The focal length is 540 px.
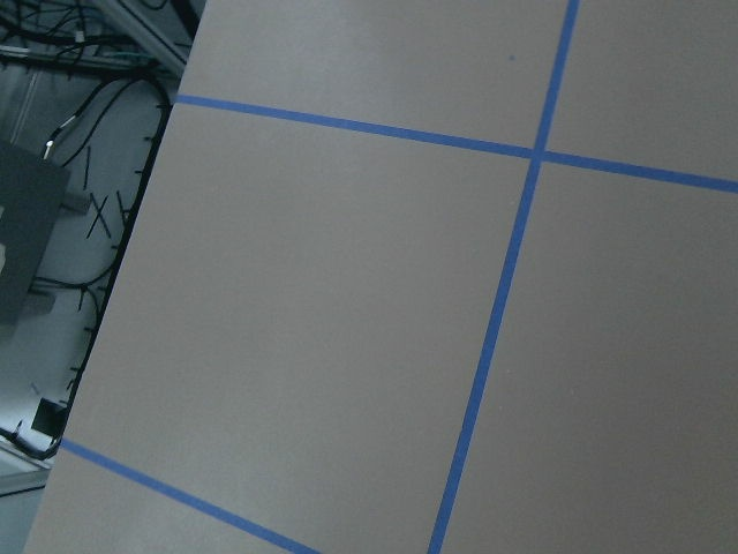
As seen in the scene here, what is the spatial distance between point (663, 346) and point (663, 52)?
0.846 feet

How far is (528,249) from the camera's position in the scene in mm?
471

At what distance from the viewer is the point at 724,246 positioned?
0.430 metres

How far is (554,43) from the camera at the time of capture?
19.57 inches

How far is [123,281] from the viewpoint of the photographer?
576 mm

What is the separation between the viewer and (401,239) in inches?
19.87

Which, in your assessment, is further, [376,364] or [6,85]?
[6,85]

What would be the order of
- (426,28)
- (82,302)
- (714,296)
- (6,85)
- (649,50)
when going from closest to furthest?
(714,296), (649,50), (426,28), (82,302), (6,85)

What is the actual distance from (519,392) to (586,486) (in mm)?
87

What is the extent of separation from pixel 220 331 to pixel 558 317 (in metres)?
0.321

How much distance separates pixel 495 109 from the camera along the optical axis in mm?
501

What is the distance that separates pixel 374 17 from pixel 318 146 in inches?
5.75

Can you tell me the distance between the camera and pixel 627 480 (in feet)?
1.379

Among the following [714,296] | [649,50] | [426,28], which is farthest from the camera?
[426,28]

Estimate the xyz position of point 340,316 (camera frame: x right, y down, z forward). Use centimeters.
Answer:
(-2.7, 3.6, 50.7)

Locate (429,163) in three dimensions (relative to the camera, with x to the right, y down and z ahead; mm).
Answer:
(58, -110, 510)

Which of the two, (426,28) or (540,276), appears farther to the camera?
(426,28)

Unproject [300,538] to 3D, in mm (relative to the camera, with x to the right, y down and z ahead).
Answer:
(-62, 233, 480)

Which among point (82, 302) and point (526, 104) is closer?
point (526, 104)

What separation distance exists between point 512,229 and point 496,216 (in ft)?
0.061

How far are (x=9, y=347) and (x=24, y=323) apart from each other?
0.083 meters

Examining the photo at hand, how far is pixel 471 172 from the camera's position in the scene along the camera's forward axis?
49.7 cm

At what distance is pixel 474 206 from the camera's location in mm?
491
